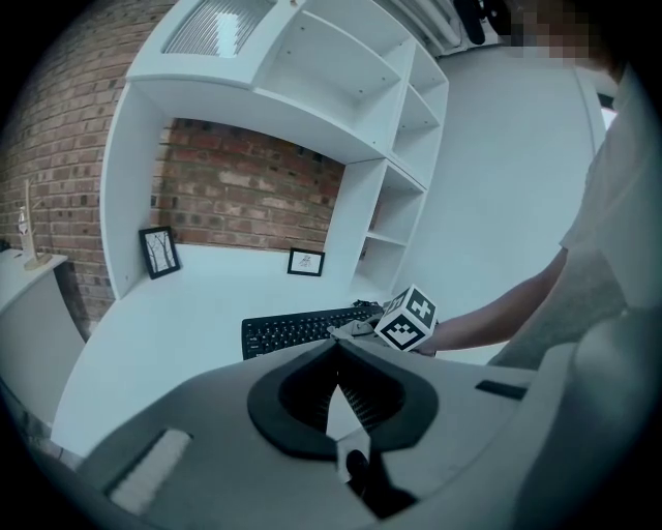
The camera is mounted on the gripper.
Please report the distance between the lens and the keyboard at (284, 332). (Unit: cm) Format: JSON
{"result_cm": 32.0}

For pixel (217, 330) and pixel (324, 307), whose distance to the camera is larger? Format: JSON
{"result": "pixel (324, 307)"}

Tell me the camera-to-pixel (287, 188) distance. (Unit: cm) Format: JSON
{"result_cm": 61.1}

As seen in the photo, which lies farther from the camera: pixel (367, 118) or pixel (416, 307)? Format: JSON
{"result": "pixel (367, 118)"}

